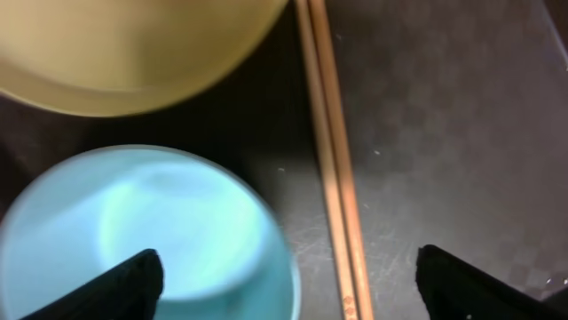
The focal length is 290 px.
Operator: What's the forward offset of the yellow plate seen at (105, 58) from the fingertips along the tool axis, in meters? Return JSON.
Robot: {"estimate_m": 0.07}
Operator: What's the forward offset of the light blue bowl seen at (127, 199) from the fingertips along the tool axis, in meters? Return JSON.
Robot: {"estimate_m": 0.06}
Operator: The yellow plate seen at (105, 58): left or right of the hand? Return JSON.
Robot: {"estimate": "left"}
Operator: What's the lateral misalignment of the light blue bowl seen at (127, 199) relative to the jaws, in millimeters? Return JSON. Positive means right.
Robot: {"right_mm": -84}
